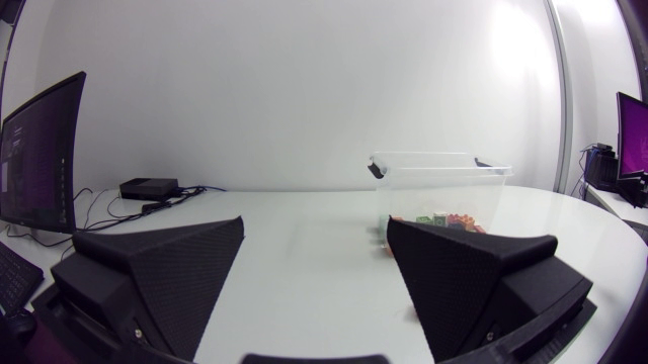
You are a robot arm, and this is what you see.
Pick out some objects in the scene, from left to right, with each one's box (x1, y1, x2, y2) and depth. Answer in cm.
clear plastic storage box: [369, 152, 512, 235]; 34.6 cm
orange block: [458, 214, 475, 231]; 36.3 cm

